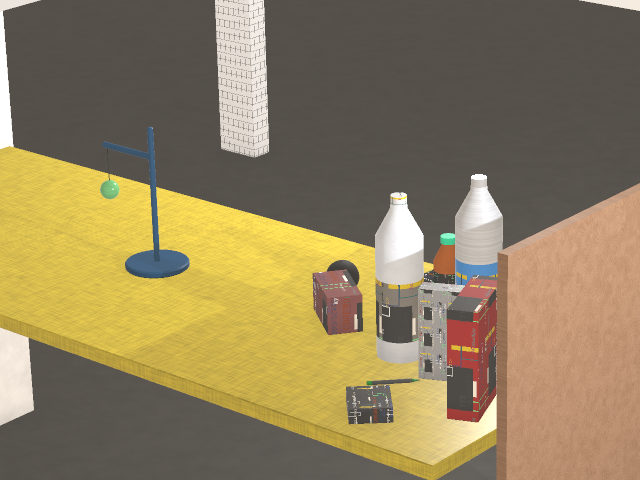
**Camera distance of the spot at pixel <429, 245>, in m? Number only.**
6.53

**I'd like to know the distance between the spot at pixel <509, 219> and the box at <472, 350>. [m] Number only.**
3.02

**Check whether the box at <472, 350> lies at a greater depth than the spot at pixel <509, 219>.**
no

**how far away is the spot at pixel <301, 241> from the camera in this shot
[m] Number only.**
4.61

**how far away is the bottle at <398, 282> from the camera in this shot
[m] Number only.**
3.96

